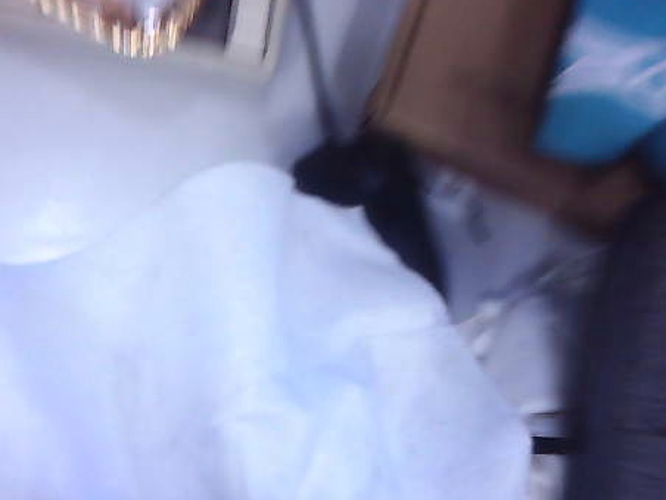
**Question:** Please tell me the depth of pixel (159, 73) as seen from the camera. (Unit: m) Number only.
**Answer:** 0.323

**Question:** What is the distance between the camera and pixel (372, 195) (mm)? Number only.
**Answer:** 329

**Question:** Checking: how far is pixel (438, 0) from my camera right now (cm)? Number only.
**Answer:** 32.3

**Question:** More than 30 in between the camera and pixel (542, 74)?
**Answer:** no

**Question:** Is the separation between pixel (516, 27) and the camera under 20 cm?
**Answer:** no

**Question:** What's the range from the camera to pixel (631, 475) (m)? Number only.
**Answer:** 0.250

